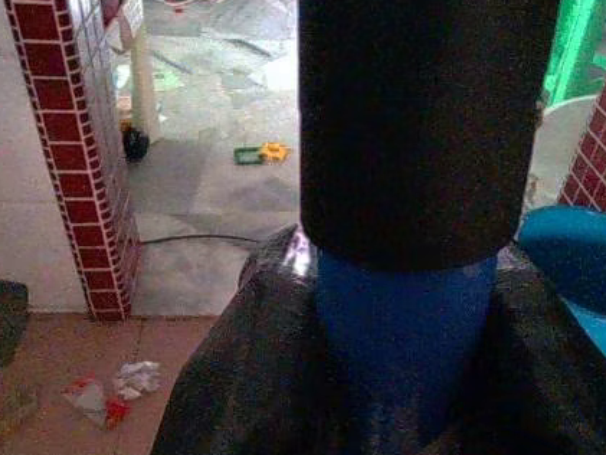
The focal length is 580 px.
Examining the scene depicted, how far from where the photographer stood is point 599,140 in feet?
3.445

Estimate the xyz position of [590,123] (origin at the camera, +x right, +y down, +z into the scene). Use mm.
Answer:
(539, -196, 1077)

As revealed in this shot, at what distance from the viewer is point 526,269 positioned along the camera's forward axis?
0.246 ft

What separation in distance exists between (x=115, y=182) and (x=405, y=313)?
0.962 m

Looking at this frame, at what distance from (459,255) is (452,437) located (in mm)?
29

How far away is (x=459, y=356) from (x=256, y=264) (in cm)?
2.6

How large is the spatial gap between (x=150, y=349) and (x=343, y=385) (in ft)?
3.265

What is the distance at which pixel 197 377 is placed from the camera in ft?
0.194

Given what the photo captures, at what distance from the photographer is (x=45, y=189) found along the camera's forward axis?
0.891 meters

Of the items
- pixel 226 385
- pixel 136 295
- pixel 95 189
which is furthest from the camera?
pixel 136 295

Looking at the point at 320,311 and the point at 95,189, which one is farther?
the point at 95,189

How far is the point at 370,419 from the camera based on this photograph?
6.9 cm

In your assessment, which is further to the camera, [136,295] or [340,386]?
[136,295]

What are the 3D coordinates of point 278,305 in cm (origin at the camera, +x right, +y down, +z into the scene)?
(-0.3, 0.8, 6.3)

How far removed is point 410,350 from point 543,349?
0.55 inches

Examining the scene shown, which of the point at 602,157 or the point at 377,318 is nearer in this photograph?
the point at 377,318

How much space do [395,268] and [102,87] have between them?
0.918 m

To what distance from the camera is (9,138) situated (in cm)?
83.8

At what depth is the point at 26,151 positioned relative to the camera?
851 mm

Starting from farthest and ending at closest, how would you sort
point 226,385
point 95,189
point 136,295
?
point 136,295, point 95,189, point 226,385

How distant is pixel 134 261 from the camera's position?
1120 millimetres

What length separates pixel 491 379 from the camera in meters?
0.065

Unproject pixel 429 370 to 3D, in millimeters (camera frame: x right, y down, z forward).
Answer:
(14, 16, 66)
